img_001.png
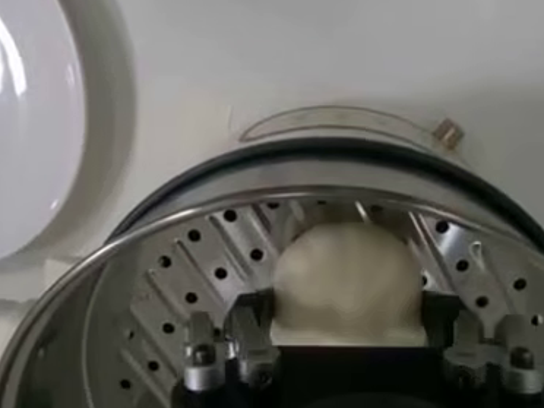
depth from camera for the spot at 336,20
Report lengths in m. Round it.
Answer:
Approx. 0.34 metres.
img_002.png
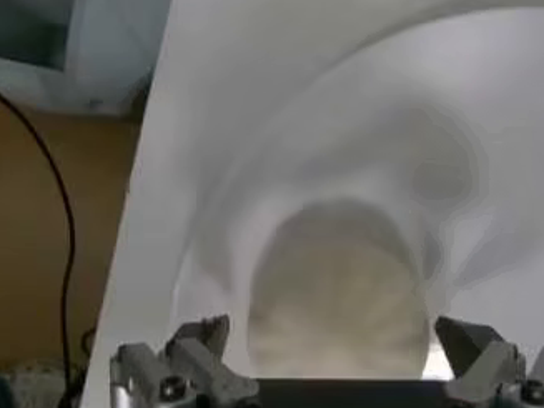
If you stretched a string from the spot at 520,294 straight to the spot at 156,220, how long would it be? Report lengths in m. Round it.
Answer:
Approx. 0.18 metres.
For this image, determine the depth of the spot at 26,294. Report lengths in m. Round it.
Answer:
Approx. 1.05 metres.
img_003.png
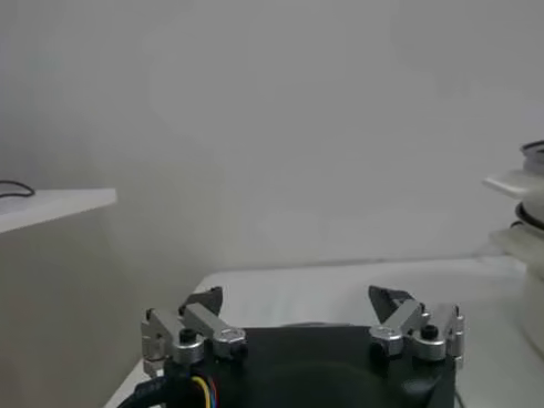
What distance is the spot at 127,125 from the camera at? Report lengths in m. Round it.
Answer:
Approx. 0.73 metres.
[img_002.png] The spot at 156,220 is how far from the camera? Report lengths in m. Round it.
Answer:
Approx. 0.27 metres.
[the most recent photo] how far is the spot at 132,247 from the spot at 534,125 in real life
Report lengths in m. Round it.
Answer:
Approx. 0.80 metres.
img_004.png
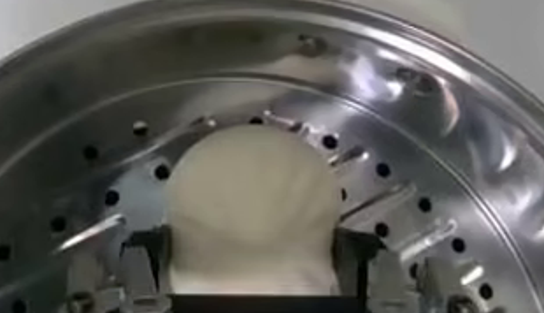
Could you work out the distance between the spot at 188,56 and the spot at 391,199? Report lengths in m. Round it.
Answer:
Approx. 0.12 metres.
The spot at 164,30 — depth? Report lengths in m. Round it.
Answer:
Approx. 0.20 metres.
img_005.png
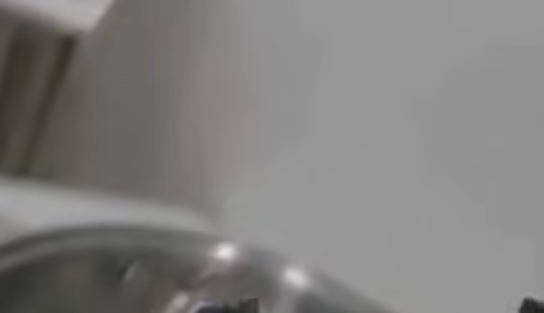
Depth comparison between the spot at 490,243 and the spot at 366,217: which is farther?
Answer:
The spot at 366,217.
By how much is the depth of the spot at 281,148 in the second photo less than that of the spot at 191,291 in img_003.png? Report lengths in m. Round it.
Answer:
0.53 metres.
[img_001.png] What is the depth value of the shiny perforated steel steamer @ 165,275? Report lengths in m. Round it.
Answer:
Approx. 0.27 metres.
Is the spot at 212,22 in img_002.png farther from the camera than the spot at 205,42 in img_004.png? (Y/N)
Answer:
Y.
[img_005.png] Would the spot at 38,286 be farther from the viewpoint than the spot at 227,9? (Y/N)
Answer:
N.
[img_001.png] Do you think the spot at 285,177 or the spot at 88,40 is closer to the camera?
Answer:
The spot at 285,177.
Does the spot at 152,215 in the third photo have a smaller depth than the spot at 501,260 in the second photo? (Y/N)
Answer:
N.
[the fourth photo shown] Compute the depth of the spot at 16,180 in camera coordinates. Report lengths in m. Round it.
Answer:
Approx. 0.23 metres.
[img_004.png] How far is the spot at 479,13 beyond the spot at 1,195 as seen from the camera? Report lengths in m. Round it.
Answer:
Approx. 0.25 metres.
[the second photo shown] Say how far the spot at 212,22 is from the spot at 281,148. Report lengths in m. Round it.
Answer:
Approx. 0.08 metres.
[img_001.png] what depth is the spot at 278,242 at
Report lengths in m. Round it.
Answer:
Approx. 0.25 metres.
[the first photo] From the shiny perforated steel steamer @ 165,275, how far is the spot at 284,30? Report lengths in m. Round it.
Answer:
Approx. 0.20 metres.
